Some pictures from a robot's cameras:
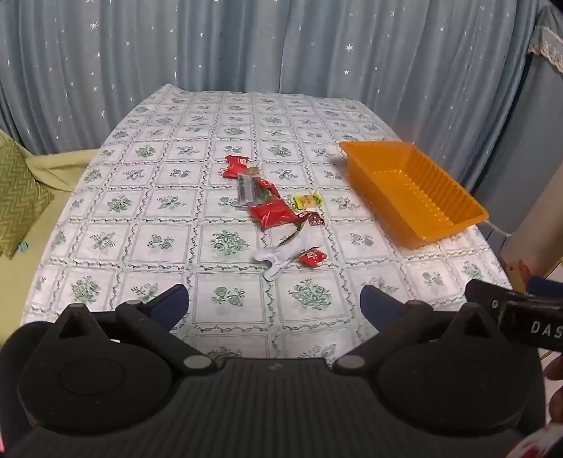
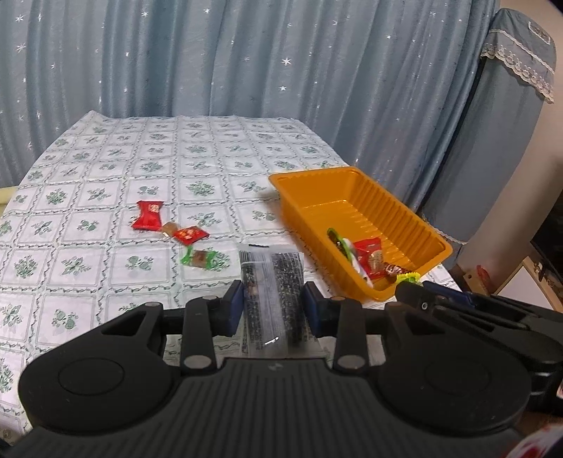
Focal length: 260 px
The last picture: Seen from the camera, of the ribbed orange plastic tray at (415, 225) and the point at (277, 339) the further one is the ribbed orange plastic tray at (415, 225).
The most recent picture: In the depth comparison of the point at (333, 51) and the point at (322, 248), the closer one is the point at (322, 248).
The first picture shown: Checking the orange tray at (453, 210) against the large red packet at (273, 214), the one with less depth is the large red packet.
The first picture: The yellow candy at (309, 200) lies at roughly 0.442 meters from the camera.
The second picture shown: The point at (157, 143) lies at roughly 0.602 meters from the camera.
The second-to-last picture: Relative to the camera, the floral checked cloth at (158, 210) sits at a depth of 0.404 meters.
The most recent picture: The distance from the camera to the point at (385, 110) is 1.091 meters.
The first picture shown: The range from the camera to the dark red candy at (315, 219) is 0.409 meters.
